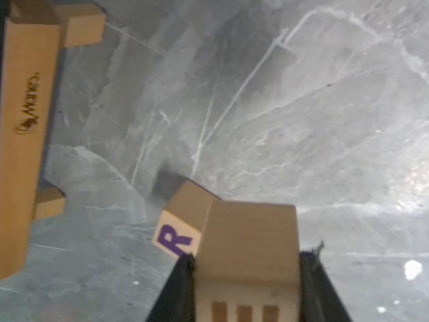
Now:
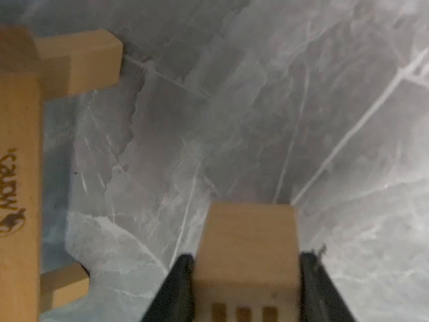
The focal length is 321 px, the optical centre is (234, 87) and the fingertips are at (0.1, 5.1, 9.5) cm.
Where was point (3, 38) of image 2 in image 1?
[33, 2]
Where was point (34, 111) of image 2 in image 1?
[54, 50]
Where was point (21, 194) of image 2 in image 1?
[38, 105]
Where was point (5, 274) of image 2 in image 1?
[19, 164]
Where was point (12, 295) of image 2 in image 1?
[19, 182]
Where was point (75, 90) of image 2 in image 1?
[69, 44]
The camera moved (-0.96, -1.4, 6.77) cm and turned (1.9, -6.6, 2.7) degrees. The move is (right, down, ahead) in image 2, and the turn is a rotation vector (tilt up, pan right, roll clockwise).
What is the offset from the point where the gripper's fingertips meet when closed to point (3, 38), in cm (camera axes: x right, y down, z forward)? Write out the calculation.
Match in image 1: (33, 2)
Lens distortion: small
With the camera's turn undone = (33, 2) rotated by (-1.9, 6.6, -2.7) degrees = (79, 26)
Parallax in x = 79 - 3 = 76 px
Pixels from centre = 79 - 234 = -155 px
Depth = (focal length * move right - pixels from centre * move ahead) / parallax = (321 * (-0.96) - (-155) * 6.77) / 76 = (-308.16 - (-1049.35)) / 76 = 741.19 / 76 = 9.8 cm
Right of the camera = (x - centre x) * depth / focal length = (3 - 234) * 9.8 / 321 = -7.1 cm
Down from the camera = (y - centre y) * depth / focal length = (38 - 87) * 9.8 / 321 = -1.5 cm
Offset = (right, down, depth) - fingertips = (-7.1, -1.5, 9.8) - (0.1, 5.1, 9.5) = (-7.2, -6.6, 0.3) cm
Would closing now pinch that exact spot? no
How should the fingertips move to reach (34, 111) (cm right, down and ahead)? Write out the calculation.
Match in image 1: (54, 50)
Lens distortion: small
With the camera's turn undone = (54, 50) rotated by (-1.9, 6.6, -2.7) degrees = (99, 70)
Parallax in x = 99 - 34 = 65 px
Pixels from centre = 99 - 234 = -135 px
Depth = (focal length * move right - pixels from centre * move ahead) / parallax = (321 * (-0.96) - (-135) * 6.77) / 65 = (-308.16 - (-913.95)) / 65 = 605.79 / 65 = 9.3 cm
Right of the camera = (x - centre x) * depth / focal length = (34 - 234) * 9.3 / 321 = -5.8 cm
Down from the camera = (y - centre y) * depth / focal length = (111 - 87) * 9.3 / 321 = 0.7 cm
Offset = (right, down, depth) - fingertips = (-5.8, 0.7, 9.3) - (0.1, 5.1, 9.5) = (-5.9, -4.4, -0.2) cm
Would closing now pinch that exact spot? no
